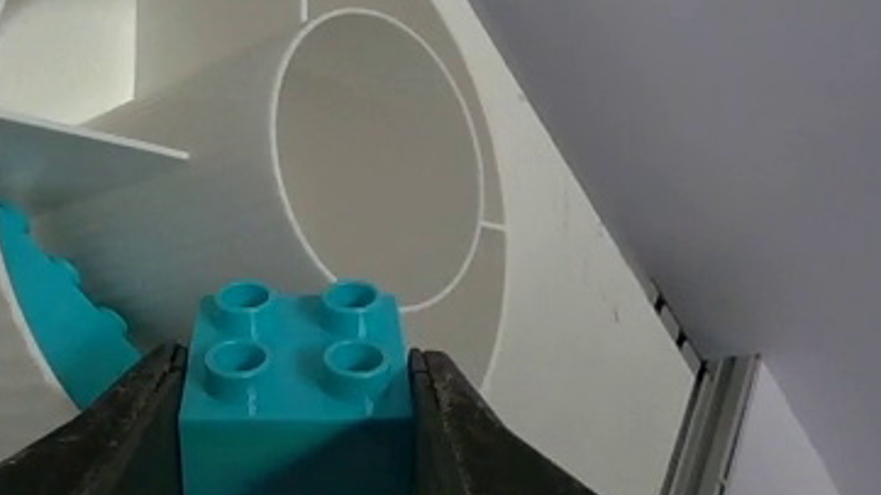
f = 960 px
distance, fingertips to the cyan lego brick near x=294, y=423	21 millimetres.
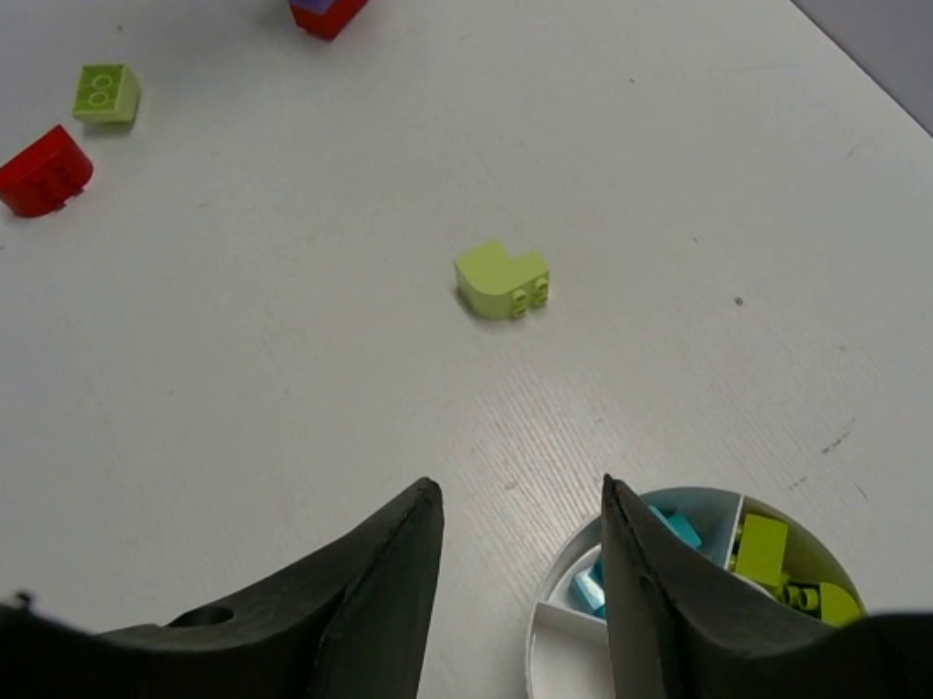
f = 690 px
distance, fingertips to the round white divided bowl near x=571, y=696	229 millimetres.
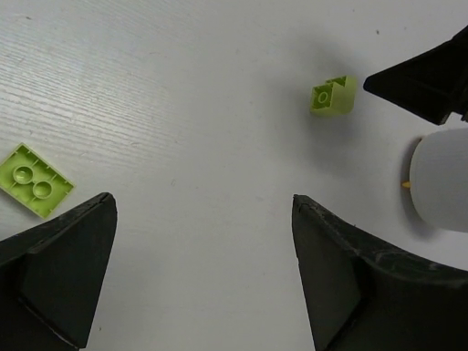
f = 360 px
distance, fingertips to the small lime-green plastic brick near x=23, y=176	161 millimetres.
